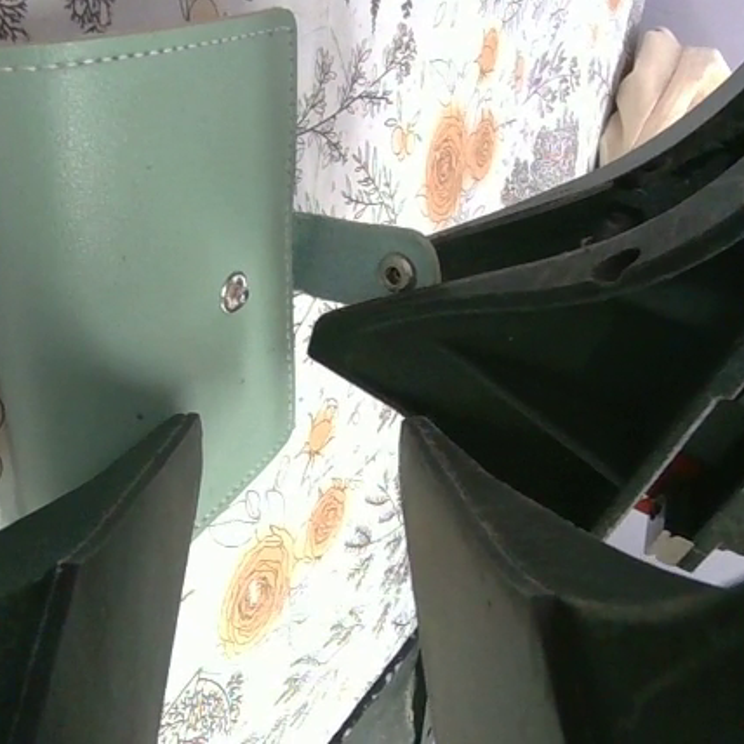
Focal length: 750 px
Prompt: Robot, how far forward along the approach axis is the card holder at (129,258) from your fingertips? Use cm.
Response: 0.9 cm

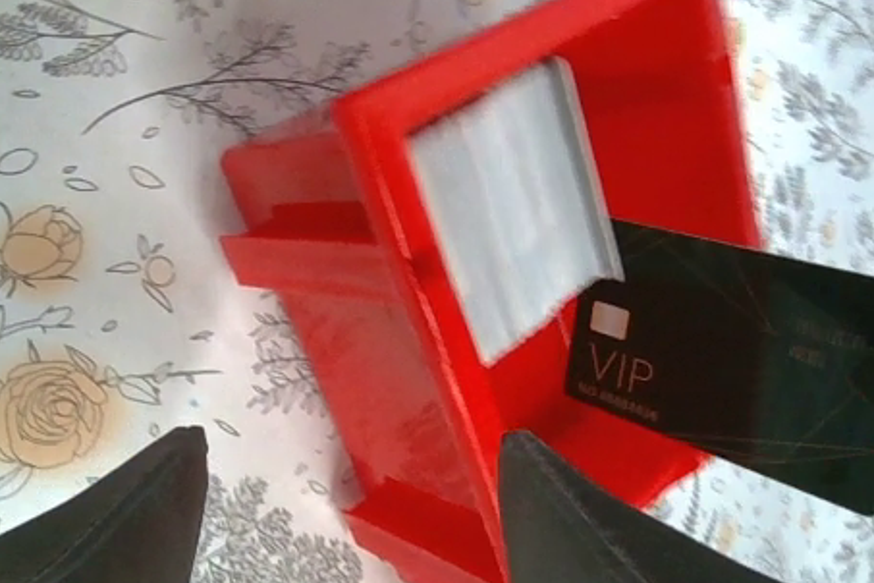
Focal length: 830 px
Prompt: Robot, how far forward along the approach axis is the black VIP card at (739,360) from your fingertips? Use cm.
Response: 4.2 cm

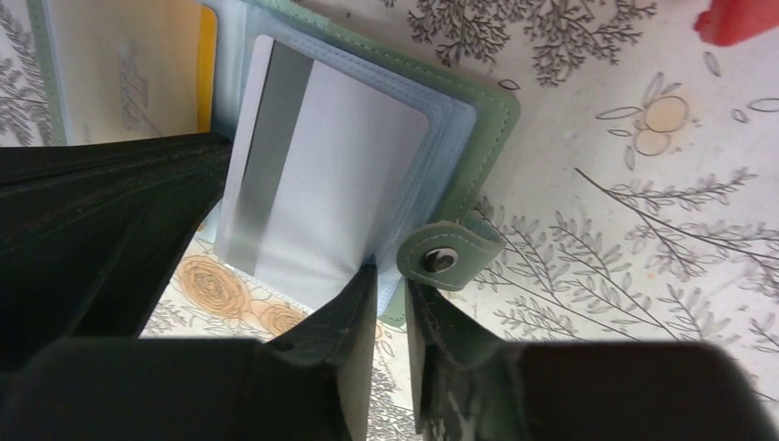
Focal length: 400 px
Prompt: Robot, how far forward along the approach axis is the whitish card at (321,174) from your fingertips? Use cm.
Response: 1.1 cm

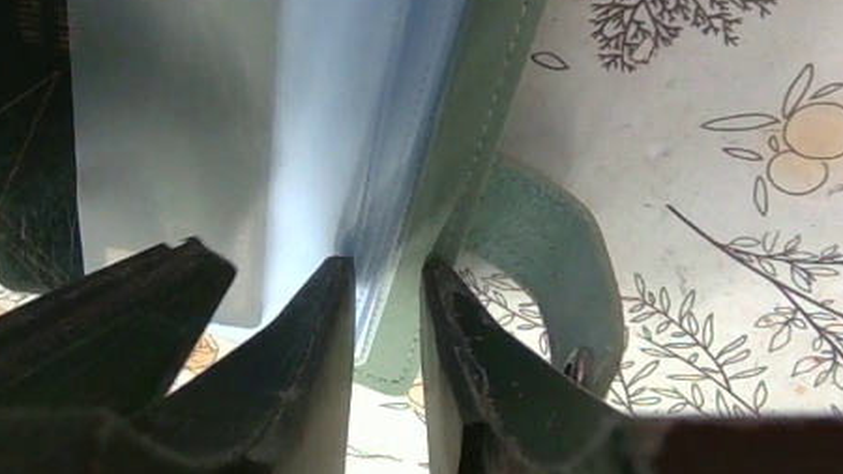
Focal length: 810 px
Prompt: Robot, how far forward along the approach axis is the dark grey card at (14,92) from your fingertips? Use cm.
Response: 1.7 cm

